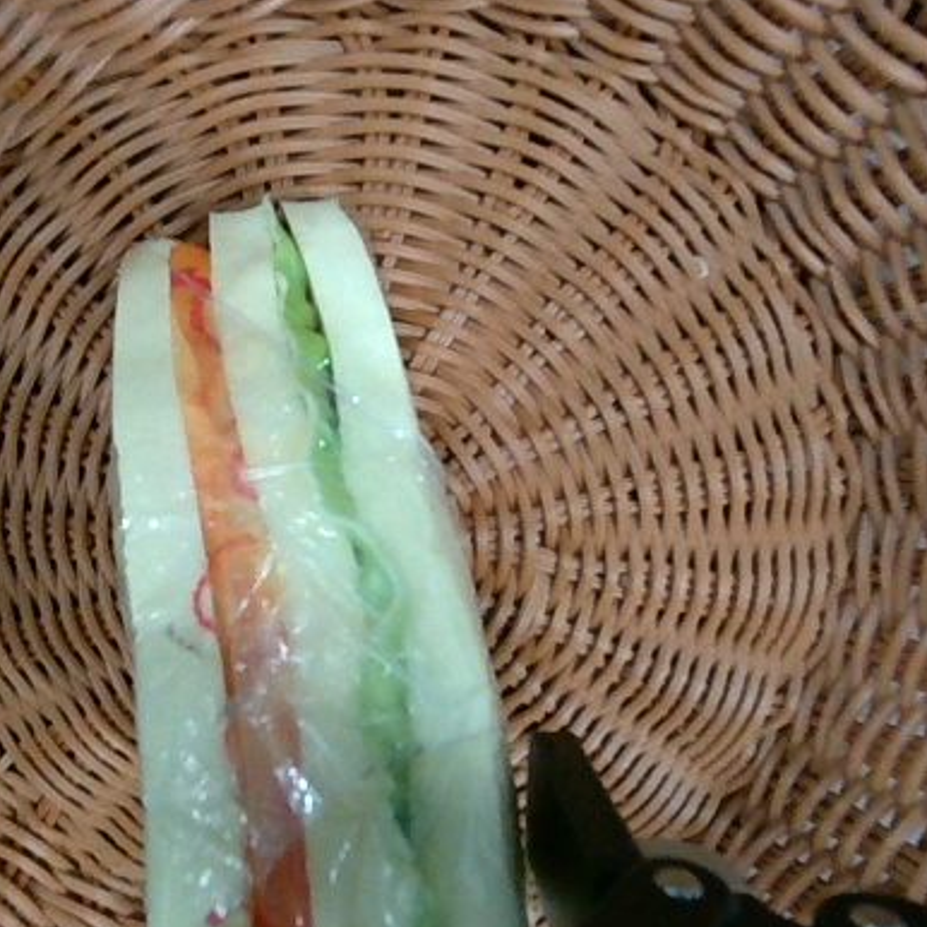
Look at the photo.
If I pad the canvas so the sandwich at (289, 652) ends up centred, which side needs the extra padding, left or right?
left
If the basket at (709, 337) were pushed to the right in the image, would it end up nearer the photo's centre?
no
To shove the basket at (709, 337) toward the middle of the image, which side of it do you press on, right or left?
right
